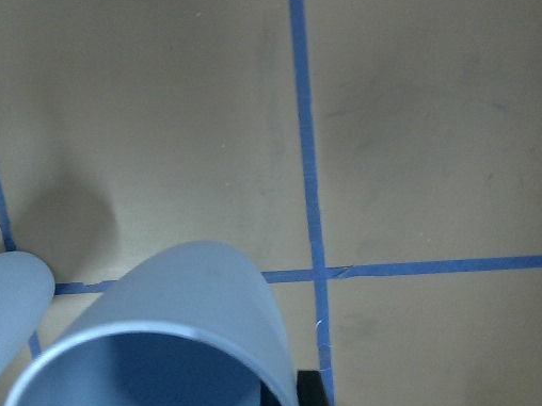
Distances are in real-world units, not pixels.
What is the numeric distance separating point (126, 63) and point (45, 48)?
5.9 cm

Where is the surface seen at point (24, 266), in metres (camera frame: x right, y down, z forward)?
(-0.184, 0.048, 0.361)

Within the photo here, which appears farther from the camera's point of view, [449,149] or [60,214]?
[60,214]

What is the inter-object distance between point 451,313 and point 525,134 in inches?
5.50

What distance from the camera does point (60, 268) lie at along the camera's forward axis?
0.391 metres

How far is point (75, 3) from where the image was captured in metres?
0.336

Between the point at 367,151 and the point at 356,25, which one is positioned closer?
the point at 356,25

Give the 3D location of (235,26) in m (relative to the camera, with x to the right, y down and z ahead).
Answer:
(-0.024, -0.118, 0.332)

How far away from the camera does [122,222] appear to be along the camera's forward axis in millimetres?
376

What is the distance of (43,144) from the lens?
0.363 m

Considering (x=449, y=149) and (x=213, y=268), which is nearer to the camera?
(x=213, y=268)

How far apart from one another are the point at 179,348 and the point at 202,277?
0.210ft

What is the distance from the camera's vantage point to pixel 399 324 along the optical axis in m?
0.381

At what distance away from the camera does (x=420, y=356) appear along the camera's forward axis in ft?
1.270

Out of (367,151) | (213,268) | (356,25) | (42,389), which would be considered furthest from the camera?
(367,151)

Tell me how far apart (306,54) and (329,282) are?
6.58 inches

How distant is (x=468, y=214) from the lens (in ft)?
1.163

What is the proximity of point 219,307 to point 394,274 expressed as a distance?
10.19 inches

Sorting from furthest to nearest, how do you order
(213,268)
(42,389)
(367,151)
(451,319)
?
(451,319) → (367,151) → (213,268) → (42,389)

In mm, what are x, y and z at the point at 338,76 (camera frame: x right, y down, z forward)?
(45, -85, 336)

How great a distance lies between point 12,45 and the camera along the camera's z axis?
34.6 cm

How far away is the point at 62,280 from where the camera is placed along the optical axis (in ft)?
1.291

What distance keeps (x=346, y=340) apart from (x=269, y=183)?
0.459 ft
